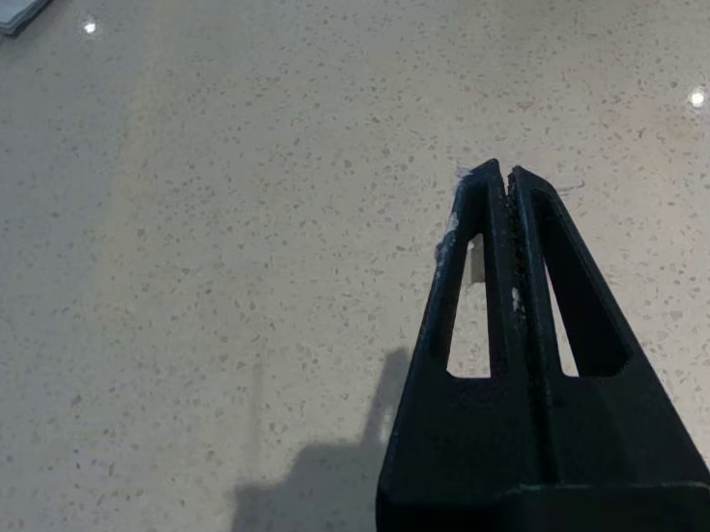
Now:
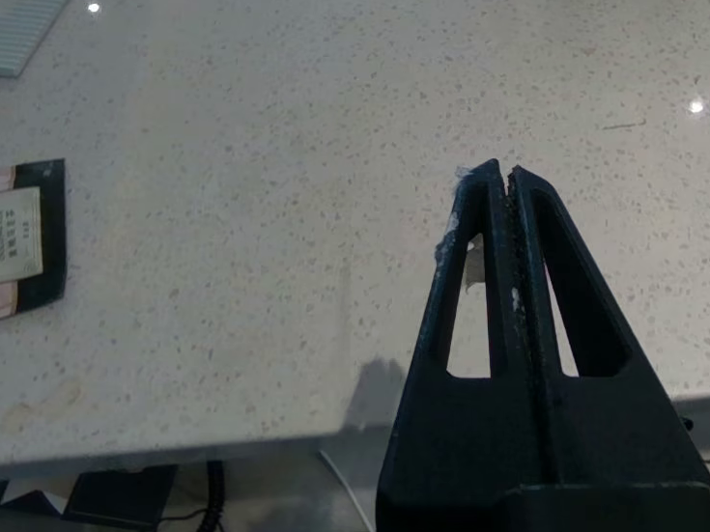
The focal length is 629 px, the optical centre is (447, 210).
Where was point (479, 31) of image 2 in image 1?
[409, 88]
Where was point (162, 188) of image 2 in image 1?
[69, 280]
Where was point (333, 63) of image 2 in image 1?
[254, 130]
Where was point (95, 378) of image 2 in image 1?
out of view
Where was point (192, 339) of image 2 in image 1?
[93, 453]
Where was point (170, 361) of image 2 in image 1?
[69, 479]
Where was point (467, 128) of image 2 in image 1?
[392, 200]
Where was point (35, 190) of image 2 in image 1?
out of view
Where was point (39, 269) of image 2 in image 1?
out of view
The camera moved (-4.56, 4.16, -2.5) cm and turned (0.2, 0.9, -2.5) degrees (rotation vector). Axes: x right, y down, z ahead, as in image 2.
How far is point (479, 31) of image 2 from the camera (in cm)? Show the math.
Same point in image 1: (409, 88)
Lens distortion: small
Without the rotation = (409, 88) rotated by (-0.2, -0.9, 2.5) degrees = (404, 88)
Shift in x = 404 - 479 = -75 px
Pixels from centre = 404 - 447 = -43 px
Depth = (focal length * move right - pixels from centre * move ahead) / shift = (629 * (-4.56) - (-43) * (-2.5)) / (-75) = (-2868.24 - 107.5) / (-75) = -2975.74 / (-75) = 39.7 cm
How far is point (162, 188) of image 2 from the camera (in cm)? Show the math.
Same point in image 1: (69, 280)
Lens distortion: small
Without the rotation = (69, 280) rotated by (-0.2, -0.9, 2.5) degrees = (53, 266)
Shift in x = 53 - 162 = -109 px
Pixels from centre = 53 - 447 = -394 px
Depth = (focal length * move right - pixels from centre * move ahead) / shift = (629 * (-4.56) - (-394) * (-2.5)) / (-109) = (-2868.24 - 985) / (-109) = -3853.24 / (-109) = 35.4 cm
